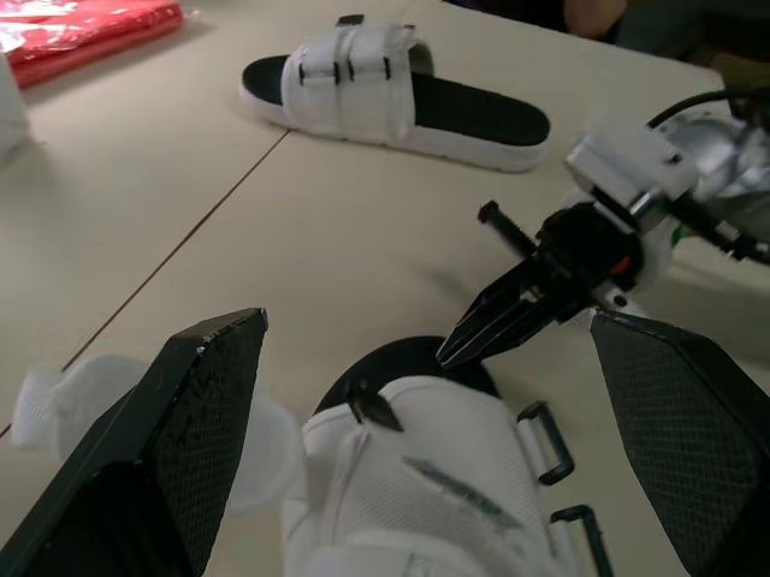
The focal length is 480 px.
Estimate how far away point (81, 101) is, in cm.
35.5
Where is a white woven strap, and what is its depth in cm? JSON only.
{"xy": [345, 83], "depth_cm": 32.7}
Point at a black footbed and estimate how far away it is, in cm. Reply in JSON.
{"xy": [437, 113], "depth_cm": 35.0}
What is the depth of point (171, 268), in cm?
26.5
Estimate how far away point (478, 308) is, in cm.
22.8
